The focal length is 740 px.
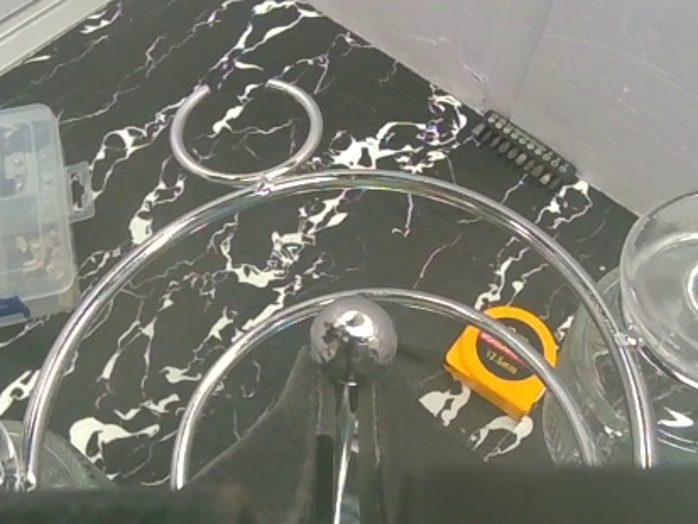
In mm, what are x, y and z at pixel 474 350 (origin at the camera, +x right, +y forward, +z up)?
(73, 427, -52)

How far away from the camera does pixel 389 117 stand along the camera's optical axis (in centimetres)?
53.6

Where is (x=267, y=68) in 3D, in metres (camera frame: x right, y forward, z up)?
(-0.061, 0.554, 0.146)

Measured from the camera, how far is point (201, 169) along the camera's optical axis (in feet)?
1.650

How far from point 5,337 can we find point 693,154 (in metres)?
0.430

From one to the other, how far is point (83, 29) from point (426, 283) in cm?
33.3

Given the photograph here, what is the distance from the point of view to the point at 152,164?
19.89 inches

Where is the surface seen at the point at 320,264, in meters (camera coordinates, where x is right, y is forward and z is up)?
(-0.018, 0.472, -0.002)

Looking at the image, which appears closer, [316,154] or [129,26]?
[316,154]

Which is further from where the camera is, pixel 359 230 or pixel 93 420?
pixel 359 230

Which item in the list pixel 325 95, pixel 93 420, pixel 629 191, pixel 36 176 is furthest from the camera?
pixel 325 95

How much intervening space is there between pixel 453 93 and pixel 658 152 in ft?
0.517

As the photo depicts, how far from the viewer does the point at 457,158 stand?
52.0 cm

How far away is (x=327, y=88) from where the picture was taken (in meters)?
0.546

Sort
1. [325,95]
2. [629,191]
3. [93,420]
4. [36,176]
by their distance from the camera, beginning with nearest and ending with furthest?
[93,420]
[36,176]
[629,191]
[325,95]

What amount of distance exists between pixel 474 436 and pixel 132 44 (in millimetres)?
382

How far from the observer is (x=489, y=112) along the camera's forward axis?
533mm

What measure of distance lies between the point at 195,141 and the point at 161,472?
0.755 feet

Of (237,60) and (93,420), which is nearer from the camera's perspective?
(93,420)

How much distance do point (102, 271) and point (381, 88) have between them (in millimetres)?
240

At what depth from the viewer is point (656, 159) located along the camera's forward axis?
0.463 m

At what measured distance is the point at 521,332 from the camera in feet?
1.431

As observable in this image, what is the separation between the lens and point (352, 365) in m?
0.113
